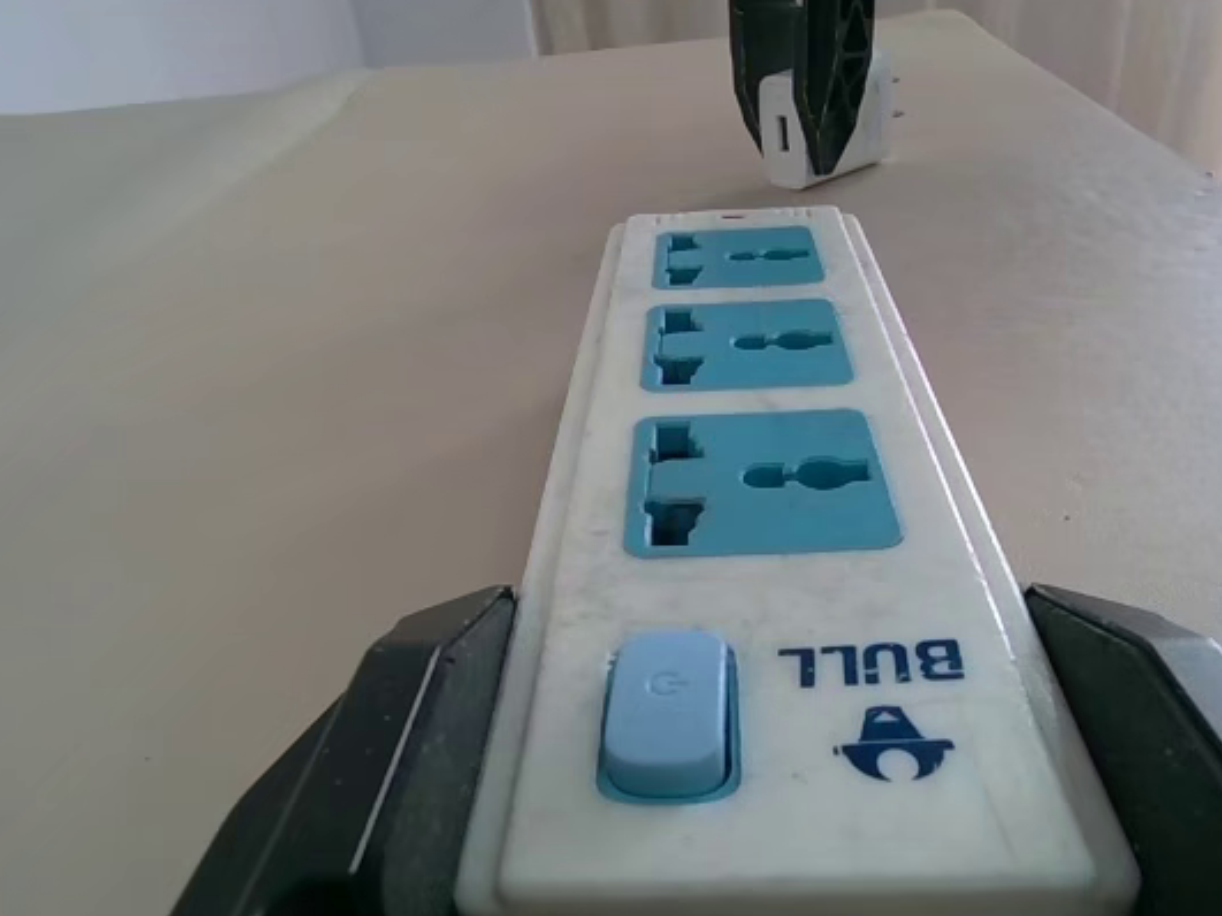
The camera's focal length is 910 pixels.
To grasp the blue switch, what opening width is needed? 1.2 cm.
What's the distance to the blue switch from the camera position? 8.2 cm.
